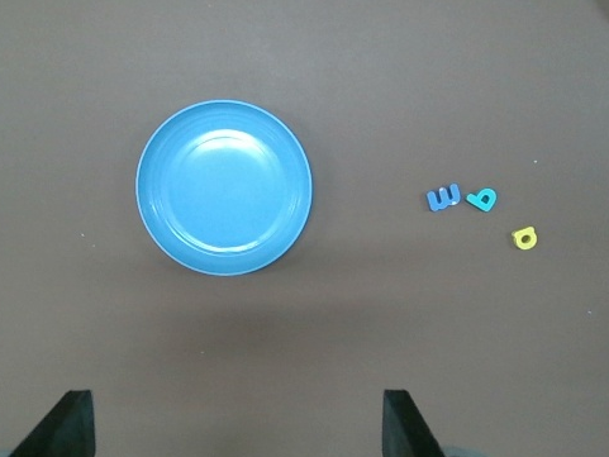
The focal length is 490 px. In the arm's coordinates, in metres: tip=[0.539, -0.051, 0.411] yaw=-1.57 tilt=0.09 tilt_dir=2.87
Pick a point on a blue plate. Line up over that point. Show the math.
Blue plate: pixel (223, 169)
Going straight down, the gripper lands at: (270, 209)
Error right in the image ≈ -0.053 m
Error up in the image ≈ 0.047 m
Image right, in the arm's axes = (cos(yaw), sin(yaw)) = (cos(-1.57), sin(-1.57)) = (0.001, -1.000)
Image up, in the arm's axes = (-sin(yaw), cos(yaw)) = (1.000, 0.001)
Move = error right * image right + error up * image up = -0.053 * (0.001, -1.000) + 0.047 * (1.000, 0.001) = (0.047, 0.053) m
New position = tip + move = (0.539, -0.051) + (0.047, 0.053) = (0.586, 0.002) m
Distance to move = sqrt(0.047^2 + 0.053^2) = 0.071 m
Already lined up (within 0.02 m)? 0.071 >= 0.02, so no
